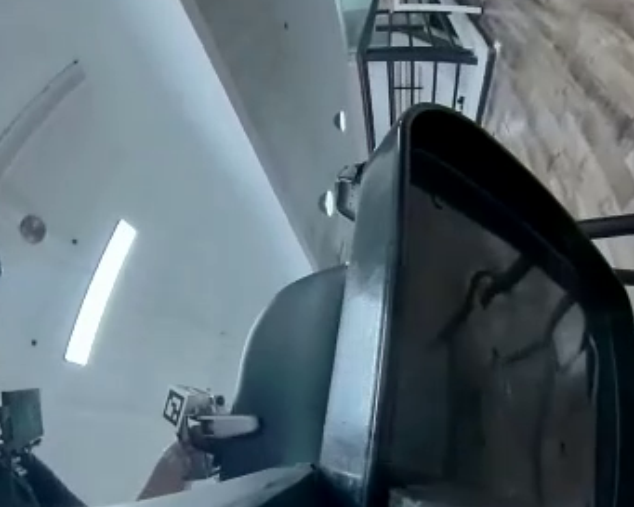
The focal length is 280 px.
[request] From where this photo was taken, how far away is pixel (192, 134)?
[reply] About 2.98 meters.
[request] Farther one, pixel (155, 110) or pixel (145, 351)?
[reply] Pixel (145, 351) sits farther back.
[request] For the log: distance between pixel (155, 110) and pixel (192, 134)?
[reply] Just about 0.46 meters.
[request] Distance of pixel (144, 158) from the lens?
[reply] Roughly 3.15 meters from the viewpoint.
[request] depth from camera for pixel (95, 450)
[reply] It's about 2.22 meters away.
